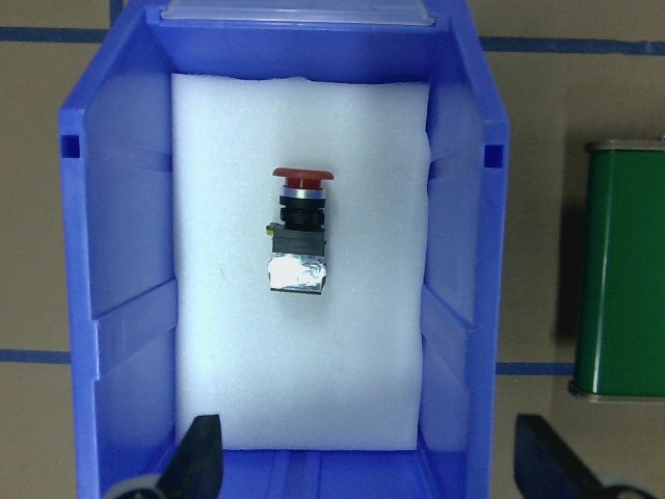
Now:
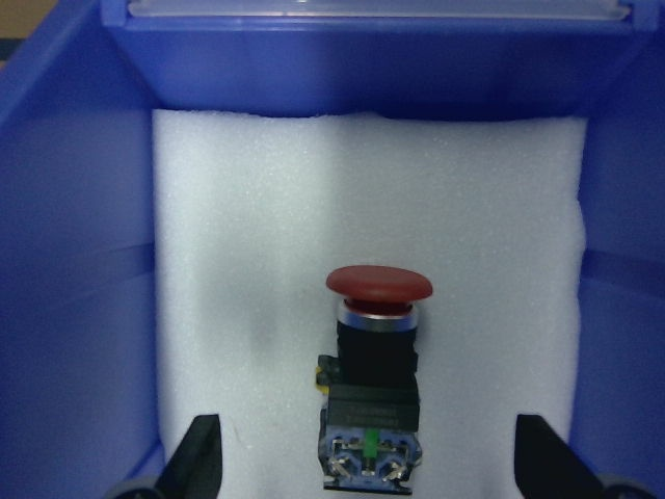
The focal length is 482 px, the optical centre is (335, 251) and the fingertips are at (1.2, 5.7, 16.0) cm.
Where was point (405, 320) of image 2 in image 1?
[318, 193]
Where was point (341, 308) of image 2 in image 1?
[282, 187]
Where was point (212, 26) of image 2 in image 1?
[207, 25]
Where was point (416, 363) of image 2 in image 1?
[323, 219]
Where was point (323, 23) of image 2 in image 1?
[269, 24]
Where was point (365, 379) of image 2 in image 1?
[294, 227]
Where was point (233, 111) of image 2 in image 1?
[219, 75]
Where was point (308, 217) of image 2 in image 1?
[264, 140]
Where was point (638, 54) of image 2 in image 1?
[444, 45]
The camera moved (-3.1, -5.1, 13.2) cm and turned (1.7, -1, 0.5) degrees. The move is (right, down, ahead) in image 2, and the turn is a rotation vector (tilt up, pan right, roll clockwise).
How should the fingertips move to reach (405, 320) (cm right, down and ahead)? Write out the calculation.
In image 1: (318, 193)
Lens distortion: small
Corrected for the turn = (318, 193) rotated by (-1.7, 1, -0.5) degrees = (326, 208)
Parallax in y = 208 - 320 = -112 px
Pixels from centre = 208 - 251 = -43 px
Depth = (focal length * move down - pixels from centre * move ahead) / parallax = (482 * (-5.1) - (-43) * 13.2) / (-112) = (-2458.2 - (-567.6)) / (-112) = -1890.6 / (-112) = 16.9 cm
Right of the camera = (x - centre x) * depth / focal length = (405 - 335) * 16.9 / 482 = 2.5 cm
Down from the camera = (y - centre y) * depth / focal length = (320 - 251) * 16.9 / 482 = 2.4 cm
Offset = (right, down, depth) - fingertips = (2.5, 2.4, 16.9) - (1.2, 5.7, 16.0) = (1.3, -3.3, 0.9) cm
Between the fingers? no
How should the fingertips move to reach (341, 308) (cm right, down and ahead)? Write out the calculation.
In image 1: (282, 187)
Lens distortion: small
Corrected for the turn = (282, 187) rotated by (-1.7, 1, -0.5) degrees = (290, 202)
Parallax in y = 202 - 308 = -106 px
Pixels from centre = 202 - 251 = -49 px
Depth = (focal length * move down - pixels from centre * move ahead) / parallax = (482 * (-5.1) - (-49) * 13.2) / (-106) = (-2458.2 - (-646.8)) / (-106) = -1811.4 / (-106) = 17.1 cm
Right of the camera = (x - centre x) * depth / focal length = (341 - 335) * 17.1 / 482 = 0.2 cm
Down from the camera = (y - centre y) * depth / focal length = (308 - 251) * 17.1 / 482 = 2.0 cm
Offset = (right, down, depth) - fingertips = (0.2, 2.0, 17.1) - (1.2, 5.7, 16.0) = (-1.0, -3.7, 1.1) cm
Between the fingers? no
